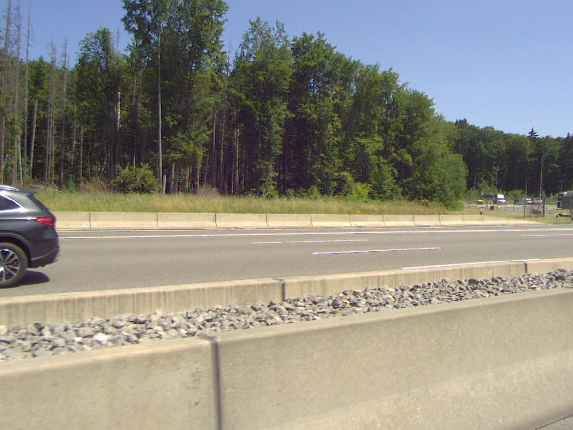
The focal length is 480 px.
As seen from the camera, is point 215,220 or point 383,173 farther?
point 383,173

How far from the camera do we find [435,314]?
10.7 feet

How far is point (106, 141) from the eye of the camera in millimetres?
58607

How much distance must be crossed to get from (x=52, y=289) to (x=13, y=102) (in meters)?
61.6

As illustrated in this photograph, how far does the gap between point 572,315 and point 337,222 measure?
1096 inches

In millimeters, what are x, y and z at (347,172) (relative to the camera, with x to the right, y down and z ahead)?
(8276, -5684, 66685)

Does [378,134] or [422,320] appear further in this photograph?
[378,134]

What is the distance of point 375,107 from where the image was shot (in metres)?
77.9

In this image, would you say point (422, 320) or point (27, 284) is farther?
point (27, 284)

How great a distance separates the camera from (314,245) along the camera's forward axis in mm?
16034

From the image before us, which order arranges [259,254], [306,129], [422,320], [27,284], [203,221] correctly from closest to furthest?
1. [422,320]
2. [27,284]
3. [259,254]
4. [203,221]
5. [306,129]

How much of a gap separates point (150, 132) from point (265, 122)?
49.8ft

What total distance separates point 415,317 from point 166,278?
627 cm

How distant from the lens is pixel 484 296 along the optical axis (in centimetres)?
437

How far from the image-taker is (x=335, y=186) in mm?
75398

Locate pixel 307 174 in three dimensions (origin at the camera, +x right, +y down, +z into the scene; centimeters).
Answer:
(304, -588, 7271)

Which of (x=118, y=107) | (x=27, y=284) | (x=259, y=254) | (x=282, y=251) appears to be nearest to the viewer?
(x=27, y=284)

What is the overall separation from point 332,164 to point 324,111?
7588 mm

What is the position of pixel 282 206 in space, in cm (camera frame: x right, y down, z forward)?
(-30, -61, 3511)

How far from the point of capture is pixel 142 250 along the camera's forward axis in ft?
28.8

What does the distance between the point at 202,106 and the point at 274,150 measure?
522 inches

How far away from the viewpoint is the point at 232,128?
77762 millimetres

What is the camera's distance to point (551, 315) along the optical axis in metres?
4.04
